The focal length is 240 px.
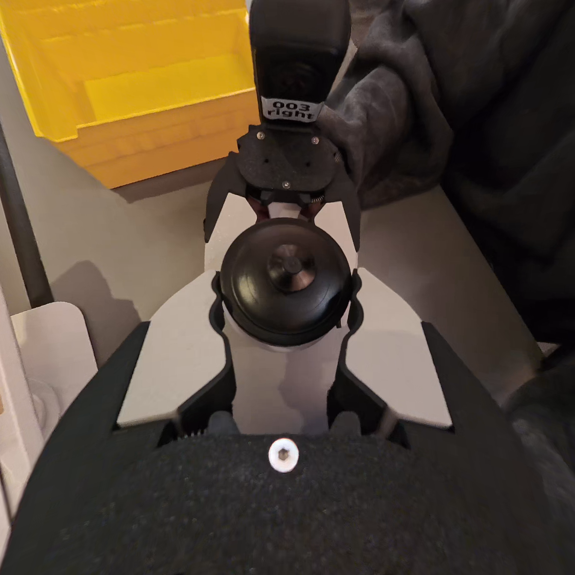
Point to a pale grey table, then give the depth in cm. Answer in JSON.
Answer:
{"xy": [124, 236], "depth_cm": 31.7}

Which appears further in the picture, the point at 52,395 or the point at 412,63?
the point at 412,63

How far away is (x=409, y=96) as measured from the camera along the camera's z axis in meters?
0.317

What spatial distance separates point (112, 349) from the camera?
0.286 metres

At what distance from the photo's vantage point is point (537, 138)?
0.283 m

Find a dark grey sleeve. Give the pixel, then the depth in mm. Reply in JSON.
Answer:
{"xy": [404, 109], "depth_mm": 317}

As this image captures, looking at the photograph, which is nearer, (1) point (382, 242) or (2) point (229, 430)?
(2) point (229, 430)

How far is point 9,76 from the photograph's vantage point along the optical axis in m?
0.346

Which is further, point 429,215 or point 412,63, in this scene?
point 429,215

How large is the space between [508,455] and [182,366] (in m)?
0.083

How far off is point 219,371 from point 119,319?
0.291 meters

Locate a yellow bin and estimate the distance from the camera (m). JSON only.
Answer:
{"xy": [130, 93], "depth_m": 0.364}

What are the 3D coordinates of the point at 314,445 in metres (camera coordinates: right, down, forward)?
(0.006, 0.033, 0.050)

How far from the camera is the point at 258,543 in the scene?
0.127 feet

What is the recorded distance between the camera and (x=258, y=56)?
0.111 m

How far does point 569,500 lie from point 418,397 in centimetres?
24.0

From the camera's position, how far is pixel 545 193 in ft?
0.921

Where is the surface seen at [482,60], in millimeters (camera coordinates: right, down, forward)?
(236, -275, 292)

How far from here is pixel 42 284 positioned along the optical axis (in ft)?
0.957

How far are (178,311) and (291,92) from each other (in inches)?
5.35
